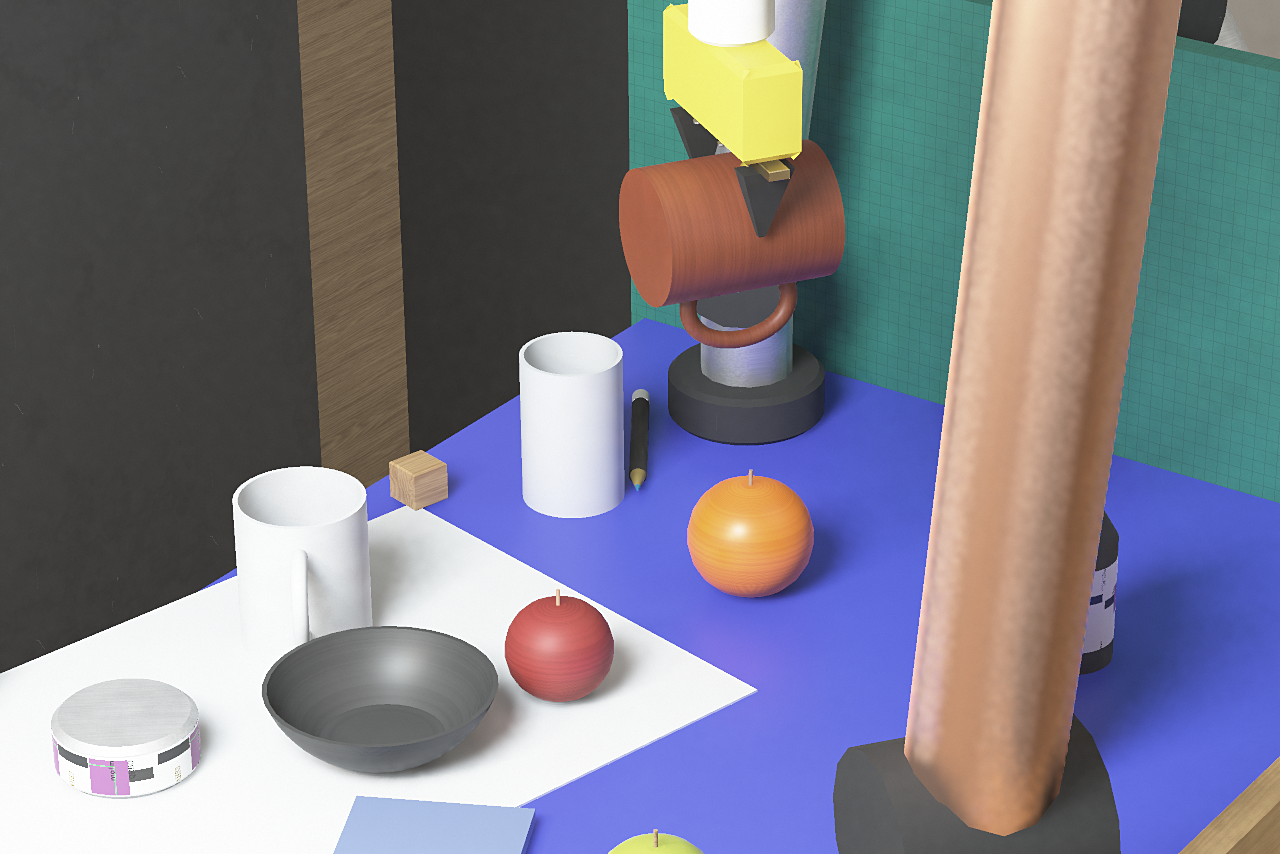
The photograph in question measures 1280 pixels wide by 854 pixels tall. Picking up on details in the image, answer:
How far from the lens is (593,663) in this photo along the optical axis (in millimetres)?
2252

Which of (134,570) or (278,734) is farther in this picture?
(134,570)

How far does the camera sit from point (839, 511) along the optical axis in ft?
8.185

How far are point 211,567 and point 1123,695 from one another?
3.042 ft

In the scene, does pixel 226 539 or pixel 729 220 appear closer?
pixel 729 220

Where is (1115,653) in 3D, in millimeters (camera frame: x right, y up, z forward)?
(291, -138, 2327)

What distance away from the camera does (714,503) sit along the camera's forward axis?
236.5 centimetres

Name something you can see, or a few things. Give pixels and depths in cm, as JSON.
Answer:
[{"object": "block", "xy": [418, 480], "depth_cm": 248.8}, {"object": "bowl", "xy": [380, 696], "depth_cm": 227.2}]

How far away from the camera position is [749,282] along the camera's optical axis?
2110 millimetres

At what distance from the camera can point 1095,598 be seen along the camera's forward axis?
7.491ft

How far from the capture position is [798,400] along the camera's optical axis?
8.445 ft

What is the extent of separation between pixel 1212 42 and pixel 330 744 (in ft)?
2.531

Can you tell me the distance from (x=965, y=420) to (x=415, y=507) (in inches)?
32.68

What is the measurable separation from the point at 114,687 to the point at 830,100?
0.679m

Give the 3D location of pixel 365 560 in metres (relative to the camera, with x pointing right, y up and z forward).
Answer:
(-0.167, -0.081, 2.317)

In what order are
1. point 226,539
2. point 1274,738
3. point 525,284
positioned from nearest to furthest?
point 1274,738 < point 226,539 < point 525,284

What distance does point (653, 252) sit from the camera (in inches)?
82.71

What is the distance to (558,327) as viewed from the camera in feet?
13.362
